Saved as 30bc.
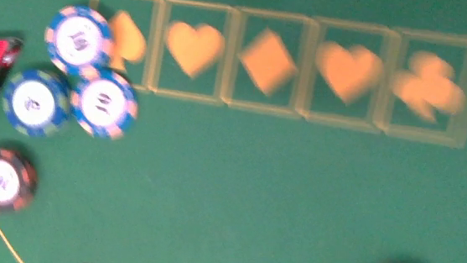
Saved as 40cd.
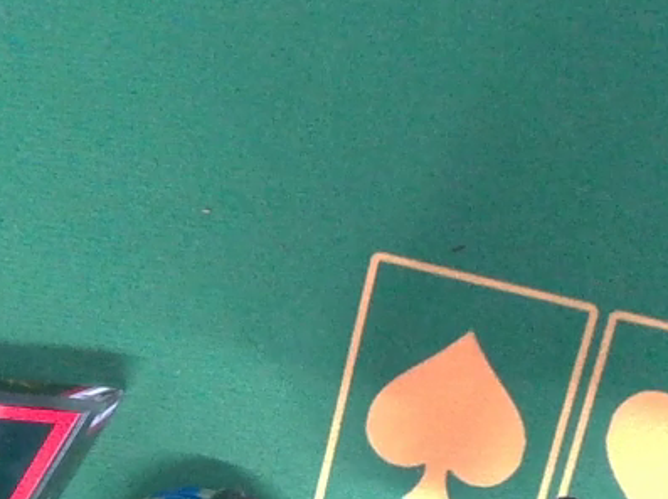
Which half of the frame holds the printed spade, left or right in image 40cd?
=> right
